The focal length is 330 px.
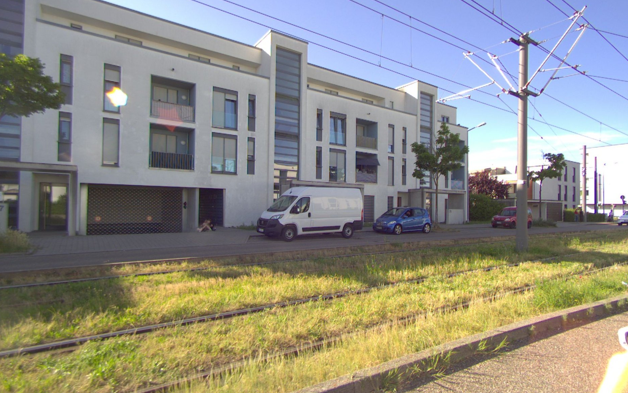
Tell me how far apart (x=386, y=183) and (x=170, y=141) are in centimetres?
1794

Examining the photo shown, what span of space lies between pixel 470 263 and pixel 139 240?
450 inches

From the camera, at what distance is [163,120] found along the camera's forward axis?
19.3 metres

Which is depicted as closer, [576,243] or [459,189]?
[576,243]

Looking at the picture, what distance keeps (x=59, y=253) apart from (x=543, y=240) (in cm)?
1709

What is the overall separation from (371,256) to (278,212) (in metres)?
6.64

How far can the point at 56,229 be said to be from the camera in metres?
14.7

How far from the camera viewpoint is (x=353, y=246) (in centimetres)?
1132

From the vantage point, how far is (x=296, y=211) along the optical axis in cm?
1520

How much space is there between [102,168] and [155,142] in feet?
11.9

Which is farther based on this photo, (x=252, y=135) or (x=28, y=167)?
(x=252, y=135)

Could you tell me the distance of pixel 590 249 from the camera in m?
11.0

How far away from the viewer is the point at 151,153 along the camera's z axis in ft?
62.6

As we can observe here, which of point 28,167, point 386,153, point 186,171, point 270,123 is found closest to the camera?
point 28,167

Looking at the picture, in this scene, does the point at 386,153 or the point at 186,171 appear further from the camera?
the point at 386,153

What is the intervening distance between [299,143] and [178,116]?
8.46m

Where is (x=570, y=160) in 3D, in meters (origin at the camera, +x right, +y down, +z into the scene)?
(41.25, -5.59, 53.57)

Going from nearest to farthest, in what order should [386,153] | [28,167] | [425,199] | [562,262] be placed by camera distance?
[562,262]
[28,167]
[386,153]
[425,199]

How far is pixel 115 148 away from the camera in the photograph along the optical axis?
59.2 ft

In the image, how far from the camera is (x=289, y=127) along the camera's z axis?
25878 millimetres

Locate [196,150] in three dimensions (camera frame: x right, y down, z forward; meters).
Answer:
(-7.21, -2.73, 20.35)

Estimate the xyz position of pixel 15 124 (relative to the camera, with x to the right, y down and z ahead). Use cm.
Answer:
(-1437, -331, 1593)

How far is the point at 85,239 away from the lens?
1211cm
